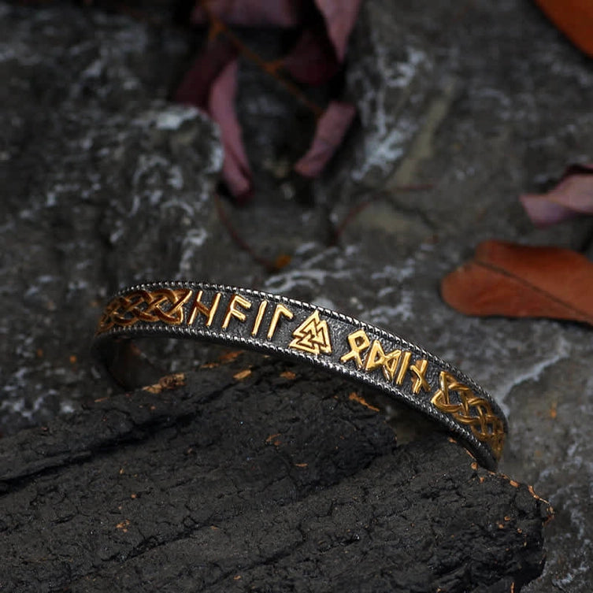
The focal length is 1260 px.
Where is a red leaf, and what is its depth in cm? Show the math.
Location: (230, 132)
Edge pixels: (222, 71), (241, 200)
Span in the image = sqrt((241 - 222)^2 + (200 - 71)^2) = 130 px
Physical span ≈ 2.5 cm
Depth = focal length * physical span / span in the image = 1260 * 2.5 / 130 = 24.2 cm
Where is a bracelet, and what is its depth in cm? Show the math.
Location: (312, 347)
Edge pixels: (116, 294), (501, 410)
Span in the image = sqrt((501 - 116)^2 + (410 - 294)^2) = 402 px
Physical span ≈ 6.2 cm
Depth = focal length * physical span / span in the image = 1260 * 6.2 / 402 = 19.4 cm
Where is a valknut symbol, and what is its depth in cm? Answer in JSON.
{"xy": [312, 335], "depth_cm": 19.2}
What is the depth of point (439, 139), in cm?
24.6
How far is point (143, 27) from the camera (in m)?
0.259
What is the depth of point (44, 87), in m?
0.246
